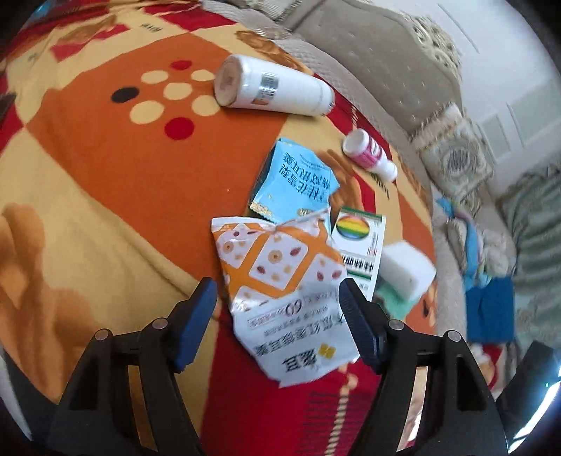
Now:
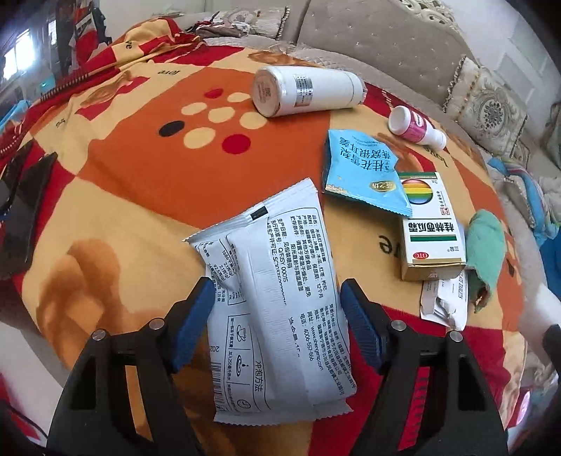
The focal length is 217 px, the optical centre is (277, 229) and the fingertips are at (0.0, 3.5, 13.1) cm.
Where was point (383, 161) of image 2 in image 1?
[320, 189]
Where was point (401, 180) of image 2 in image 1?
[341, 213]
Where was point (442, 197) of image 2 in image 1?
[376, 238]
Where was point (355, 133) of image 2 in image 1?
[304, 151]
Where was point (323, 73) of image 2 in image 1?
[294, 76]
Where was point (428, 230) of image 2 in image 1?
[346, 264]
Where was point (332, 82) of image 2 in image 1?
[300, 88]
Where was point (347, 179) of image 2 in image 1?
[277, 200]
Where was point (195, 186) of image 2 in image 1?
[125, 166]
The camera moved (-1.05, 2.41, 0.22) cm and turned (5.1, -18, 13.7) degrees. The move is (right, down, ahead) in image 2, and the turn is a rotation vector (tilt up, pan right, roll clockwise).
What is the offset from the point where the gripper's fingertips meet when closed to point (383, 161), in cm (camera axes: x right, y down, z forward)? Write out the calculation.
Same point in image 1: (320, 189)
Lens distortion: too large to triangulate
Depth: about 17.7 cm
Right of the camera: about 9.8 cm
Down from the camera: about -6.3 cm
From the fingertips = (right, down, depth) - fingertips = (9.8, -6.3, 17.7) - (0.0, 3.5, 13.1) = (9.8, -9.8, 4.6) cm
Between the fingers? no
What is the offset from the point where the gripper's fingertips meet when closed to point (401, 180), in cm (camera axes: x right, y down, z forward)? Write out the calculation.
Same point in image 1: (341, 213)
Lens distortion: too large to triangulate
Depth: about 17.8 cm
Right of the camera: about 11.9 cm
Down from the camera: about -4.7 cm
From the fingertips = (right, down, depth) - fingertips = (11.9, -4.7, 17.8) - (0.0, 3.5, 13.1) = (11.9, -8.2, 4.7) cm
Between the fingers? no
